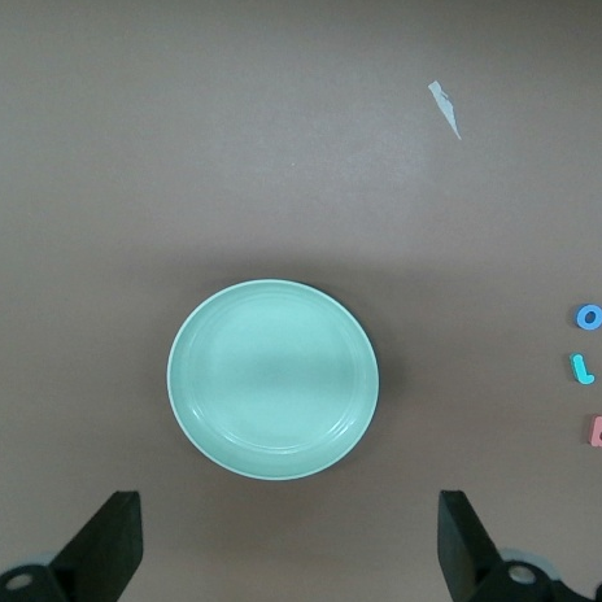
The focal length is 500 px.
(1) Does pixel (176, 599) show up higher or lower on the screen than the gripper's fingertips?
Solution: lower
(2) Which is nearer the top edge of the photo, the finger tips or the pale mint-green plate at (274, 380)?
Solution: the pale mint-green plate at (274, 380)
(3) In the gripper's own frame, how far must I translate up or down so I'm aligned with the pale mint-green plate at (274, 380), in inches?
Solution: 1.3in down
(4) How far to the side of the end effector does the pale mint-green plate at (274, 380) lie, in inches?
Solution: 1.5in left
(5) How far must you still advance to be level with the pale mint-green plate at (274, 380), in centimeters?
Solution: approximately 32.7cm
